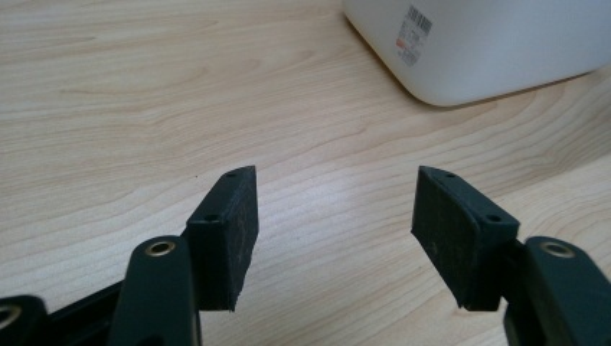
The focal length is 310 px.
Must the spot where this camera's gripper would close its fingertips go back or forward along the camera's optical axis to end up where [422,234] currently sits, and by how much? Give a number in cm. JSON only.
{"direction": "back", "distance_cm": 1.7}

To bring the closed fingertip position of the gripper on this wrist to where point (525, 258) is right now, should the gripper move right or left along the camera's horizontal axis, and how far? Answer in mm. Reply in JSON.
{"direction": "right", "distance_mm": 36}

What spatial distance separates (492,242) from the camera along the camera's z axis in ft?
0.23

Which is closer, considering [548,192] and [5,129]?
[5,129]

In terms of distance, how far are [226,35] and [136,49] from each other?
0.07m

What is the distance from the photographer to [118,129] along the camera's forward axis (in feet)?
0.66

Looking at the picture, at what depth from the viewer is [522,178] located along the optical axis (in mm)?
222

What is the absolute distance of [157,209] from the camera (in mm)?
175

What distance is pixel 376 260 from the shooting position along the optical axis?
17.5 cm

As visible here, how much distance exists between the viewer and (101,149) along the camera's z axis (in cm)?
19.1

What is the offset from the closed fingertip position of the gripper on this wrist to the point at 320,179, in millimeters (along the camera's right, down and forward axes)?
(0, -4, 86)

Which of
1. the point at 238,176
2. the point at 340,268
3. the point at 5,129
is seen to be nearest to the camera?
the point at 238,176

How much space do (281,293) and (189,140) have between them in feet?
0.37

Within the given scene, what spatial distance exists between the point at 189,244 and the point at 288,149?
0.14m

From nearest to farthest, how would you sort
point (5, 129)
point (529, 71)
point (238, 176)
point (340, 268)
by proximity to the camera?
1. point (238, 176)
2. point (340, 268)
3. point (5, 129)
4. point (529, 71)

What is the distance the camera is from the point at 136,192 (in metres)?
0.18

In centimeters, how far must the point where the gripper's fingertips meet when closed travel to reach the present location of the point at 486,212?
5.2

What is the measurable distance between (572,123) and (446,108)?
0.376 ft

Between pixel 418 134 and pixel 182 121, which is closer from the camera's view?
pixel 182 121

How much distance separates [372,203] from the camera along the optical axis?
7.68 inches

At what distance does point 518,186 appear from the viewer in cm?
21.7

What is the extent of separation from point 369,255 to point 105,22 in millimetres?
279

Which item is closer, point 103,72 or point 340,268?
point 340,268

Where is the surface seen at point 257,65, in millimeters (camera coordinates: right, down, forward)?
(-39, -87, 253)

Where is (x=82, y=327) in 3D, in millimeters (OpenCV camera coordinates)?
(-43, 30, 60)

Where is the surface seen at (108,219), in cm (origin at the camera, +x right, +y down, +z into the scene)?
(-10.6, 2.5, 16.8)

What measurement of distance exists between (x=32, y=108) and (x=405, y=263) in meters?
0.25
